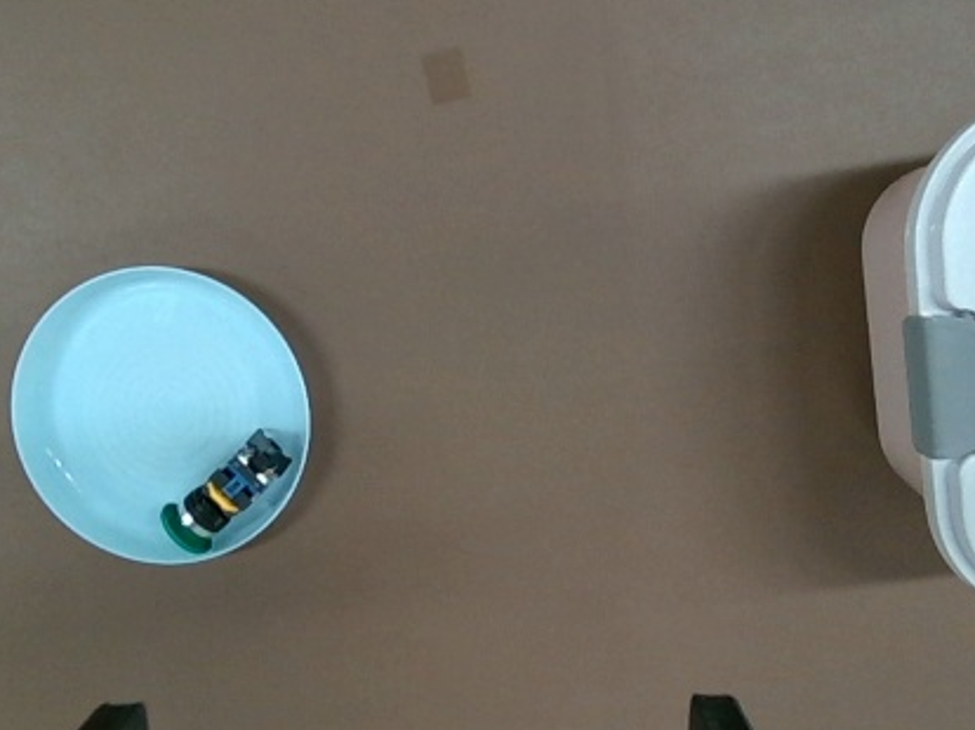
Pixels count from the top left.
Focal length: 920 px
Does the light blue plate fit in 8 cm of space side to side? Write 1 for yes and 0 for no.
0

